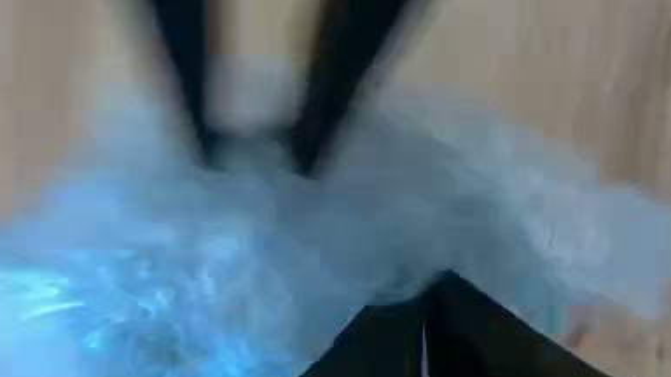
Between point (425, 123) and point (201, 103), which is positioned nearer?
point (201, 103)

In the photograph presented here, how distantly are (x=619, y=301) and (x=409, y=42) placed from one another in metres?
0.128

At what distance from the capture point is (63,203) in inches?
7.54

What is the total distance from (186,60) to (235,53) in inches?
4.75

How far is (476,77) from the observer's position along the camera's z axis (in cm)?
20.5

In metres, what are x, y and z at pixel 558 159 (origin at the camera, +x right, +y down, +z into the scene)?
(0.084, -0.011, 0.208)

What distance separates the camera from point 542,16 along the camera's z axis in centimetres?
20.7

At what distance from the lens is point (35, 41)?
0.623 ft

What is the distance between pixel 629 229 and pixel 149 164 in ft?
0.586

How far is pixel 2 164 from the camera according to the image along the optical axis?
0.622 ft

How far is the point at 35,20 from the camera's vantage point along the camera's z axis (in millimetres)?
190

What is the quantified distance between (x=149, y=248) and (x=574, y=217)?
15.3 centimetres

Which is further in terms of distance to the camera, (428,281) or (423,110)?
(423,110)

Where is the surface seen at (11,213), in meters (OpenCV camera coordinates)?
(-0.104, 0.008, 0.190)

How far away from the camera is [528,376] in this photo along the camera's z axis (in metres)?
0.063

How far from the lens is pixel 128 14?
0.193 m

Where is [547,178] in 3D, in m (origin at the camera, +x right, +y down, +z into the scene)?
(0.080, -0.004, 0.208)

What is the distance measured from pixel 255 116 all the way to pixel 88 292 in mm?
80

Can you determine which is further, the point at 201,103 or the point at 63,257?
the point at 63,257

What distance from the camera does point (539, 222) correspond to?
0.208 m
